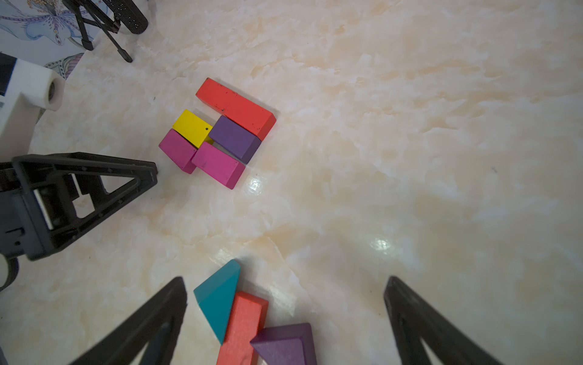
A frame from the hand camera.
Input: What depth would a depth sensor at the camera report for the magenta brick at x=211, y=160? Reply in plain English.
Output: The camera sees the magenta brick at x=211, y=160 at a depth of 23.1 centimetres.
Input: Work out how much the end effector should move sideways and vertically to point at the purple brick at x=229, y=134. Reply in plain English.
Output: Centering the claw on the purple brick at x=229, y=134 means moving it 6.5 centimetres to the left and 2.2 centimetres up.
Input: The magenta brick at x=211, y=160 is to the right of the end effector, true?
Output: No
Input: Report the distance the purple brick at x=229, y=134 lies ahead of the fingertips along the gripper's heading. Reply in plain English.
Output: For the fingertips to be even with the purple brick at x=229, y=134, the arm must advance 16.5 centimetres.
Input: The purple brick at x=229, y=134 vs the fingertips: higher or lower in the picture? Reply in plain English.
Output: The purple brick at x=229, y=134 is higher in the picture.
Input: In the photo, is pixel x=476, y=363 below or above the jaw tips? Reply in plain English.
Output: In the photo, pixel x=476, y=363 is below the jaw tips.
